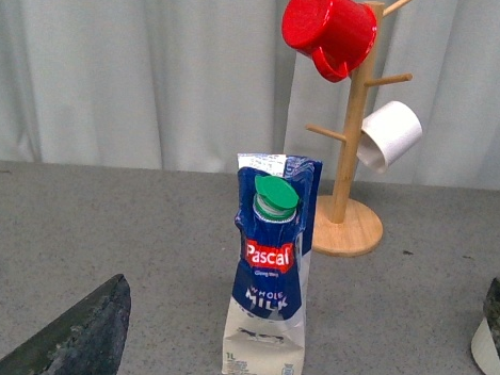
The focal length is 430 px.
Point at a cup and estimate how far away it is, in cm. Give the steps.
Position in the image: (391, 129)
Endpoints: (368, 116), (402, 153)
Size in the image = sqrt((402 - 368)^2 + (153 - 116)^2) = 50 px
Physical size: about 6.2 cm
Depth = focal length * physical size / size in the image = 430 * 6.2 / 50 = 53.3 cm
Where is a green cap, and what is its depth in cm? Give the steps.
Position in the image: (276, 200)
Endpoints: (255, 198), (299, 198)
Size in the image = 299 - 255 = 44 px
Physical size: about 3.1 cm
Depth = focal length * physical size / size in the image = 430 * 3.1 / 44 = 30.3 cm
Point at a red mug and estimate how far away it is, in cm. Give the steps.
Position in the image: (331, 28)
Endpoints: (305, 53), (352, 1)
Size in the image = sqrt((352 - 305)^2 + (53 - 1)^2) = 70 px
Physical size: about 6.4 cm
Depth = focal length * physical size / size in the image = 430 * 6.4 / 70 = 39.3 cm
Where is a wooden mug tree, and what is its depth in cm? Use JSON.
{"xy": [349, 230], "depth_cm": 58.0}
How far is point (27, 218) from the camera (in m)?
0.584
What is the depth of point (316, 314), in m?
0.466
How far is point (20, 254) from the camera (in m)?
0.525
